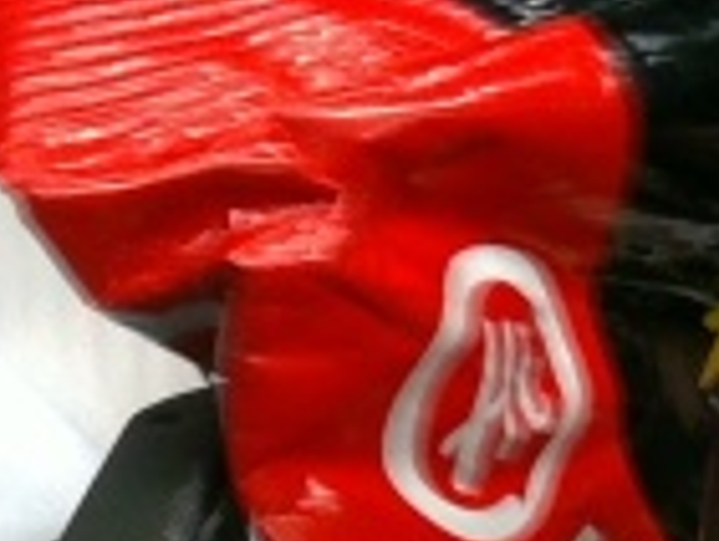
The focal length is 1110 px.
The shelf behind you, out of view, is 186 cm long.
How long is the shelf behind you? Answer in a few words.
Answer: 186 cm
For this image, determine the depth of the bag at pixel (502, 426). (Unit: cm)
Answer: 9.2
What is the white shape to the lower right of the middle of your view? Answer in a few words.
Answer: A rounded outline logo with strokes inside
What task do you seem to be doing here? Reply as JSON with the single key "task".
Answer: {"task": "handling a red packet"}
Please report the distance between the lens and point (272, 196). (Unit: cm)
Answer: 8.8
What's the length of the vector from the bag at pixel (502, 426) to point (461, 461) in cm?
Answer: 0.5
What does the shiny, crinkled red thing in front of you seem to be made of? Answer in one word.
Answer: Plastic
